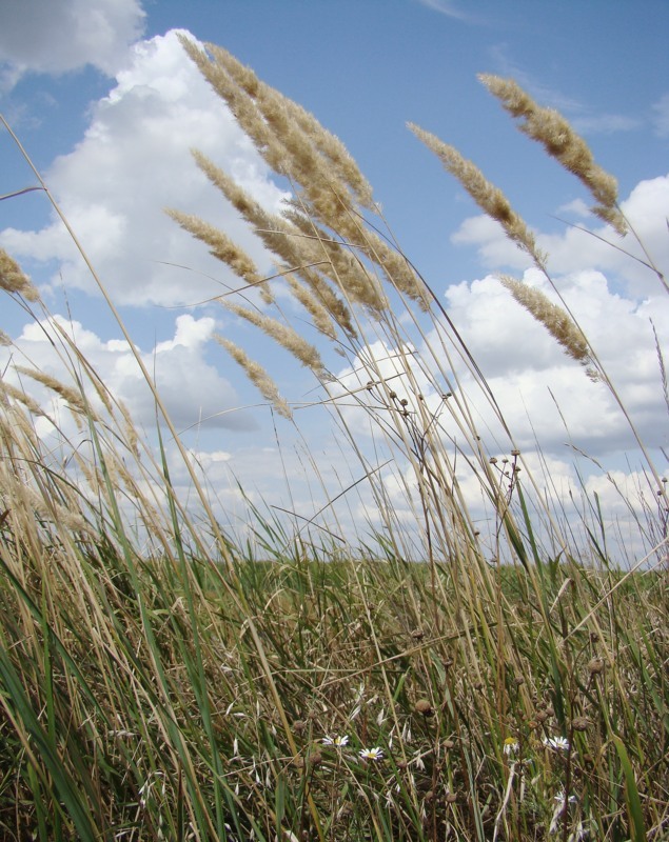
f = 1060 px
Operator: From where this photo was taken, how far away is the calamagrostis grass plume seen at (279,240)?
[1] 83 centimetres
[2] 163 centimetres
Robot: [1] 83 centimetres
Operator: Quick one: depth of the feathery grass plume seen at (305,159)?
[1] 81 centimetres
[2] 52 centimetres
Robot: [1] 81 centimetres
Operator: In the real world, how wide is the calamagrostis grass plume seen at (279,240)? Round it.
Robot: 3 centimetres
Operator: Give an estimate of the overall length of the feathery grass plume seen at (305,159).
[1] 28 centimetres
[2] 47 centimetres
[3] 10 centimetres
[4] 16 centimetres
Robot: [1] 28 centimetres
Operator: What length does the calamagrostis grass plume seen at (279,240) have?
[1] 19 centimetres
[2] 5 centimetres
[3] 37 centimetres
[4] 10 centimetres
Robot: [1] 19 centimetres
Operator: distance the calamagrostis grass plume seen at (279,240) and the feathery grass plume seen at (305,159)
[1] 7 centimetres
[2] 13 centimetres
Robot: [1] 7 centimetres
